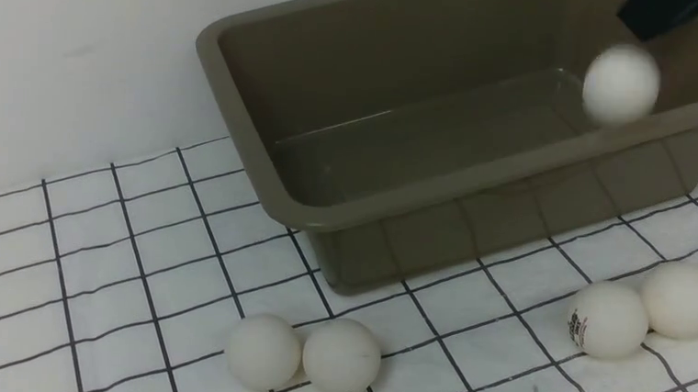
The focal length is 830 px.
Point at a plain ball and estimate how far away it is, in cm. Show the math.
Location: (342, 349)
Edge pixels: (307, 376), (376, 341)
Span in pixels = √((376 − 307)² + (376 − 341)²) = 77 px
Real span ≈ 4.0 cm
Depth = focal length × real span ÷ span in pixels = 830 × 4.0 ÷ 77 = 43.1 cm
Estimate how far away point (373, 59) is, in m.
0.581
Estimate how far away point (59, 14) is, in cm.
52.0
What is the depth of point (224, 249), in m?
0.529
